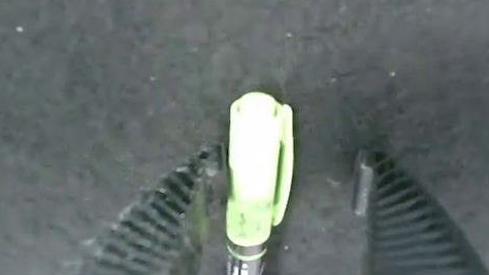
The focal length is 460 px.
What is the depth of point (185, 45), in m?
0.11
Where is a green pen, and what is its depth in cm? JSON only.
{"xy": [261, 155], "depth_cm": 11.9}
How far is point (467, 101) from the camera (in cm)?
11.4
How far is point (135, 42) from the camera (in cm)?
11.5
